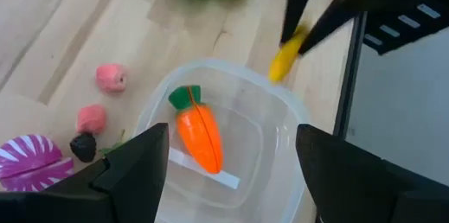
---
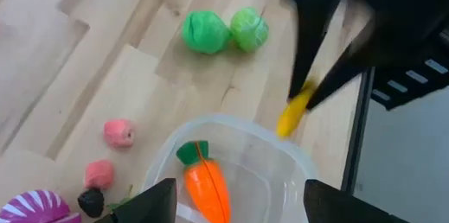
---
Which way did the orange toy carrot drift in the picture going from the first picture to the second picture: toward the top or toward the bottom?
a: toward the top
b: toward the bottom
b

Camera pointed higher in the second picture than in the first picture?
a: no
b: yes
b

